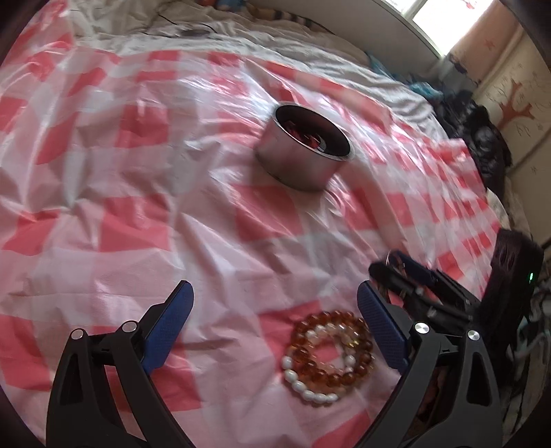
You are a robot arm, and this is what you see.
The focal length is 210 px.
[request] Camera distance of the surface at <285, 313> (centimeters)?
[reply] about 14.4 cm
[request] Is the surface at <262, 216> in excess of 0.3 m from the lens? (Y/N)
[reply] N
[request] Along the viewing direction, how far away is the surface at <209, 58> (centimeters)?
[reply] about 28.3 cm
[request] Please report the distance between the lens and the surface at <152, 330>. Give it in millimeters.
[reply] about 67 mm
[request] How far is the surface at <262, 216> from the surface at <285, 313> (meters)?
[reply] about 0.078 m
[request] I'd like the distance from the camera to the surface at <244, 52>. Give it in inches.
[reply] about 15.2 in
